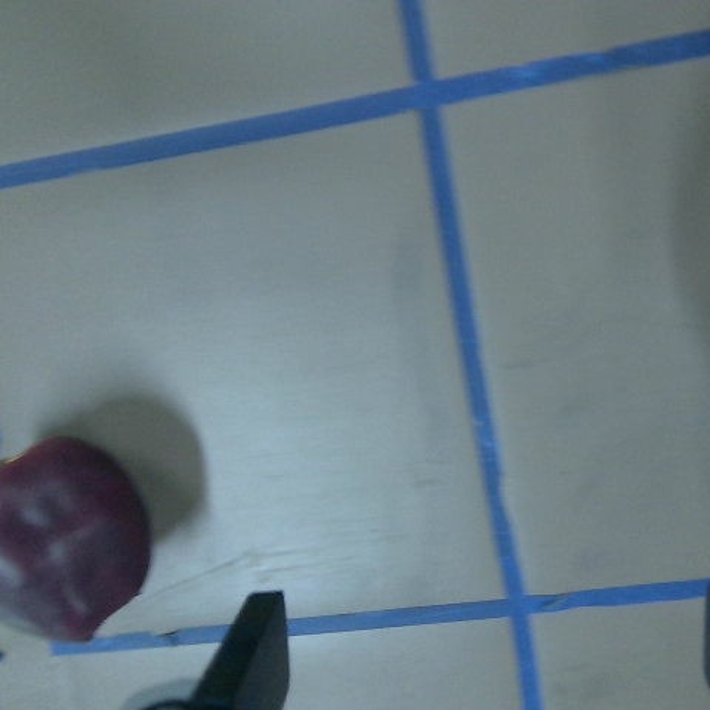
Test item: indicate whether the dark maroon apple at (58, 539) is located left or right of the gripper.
Going by the photo, left.

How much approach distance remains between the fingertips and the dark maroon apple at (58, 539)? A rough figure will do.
Approx. 5 in.

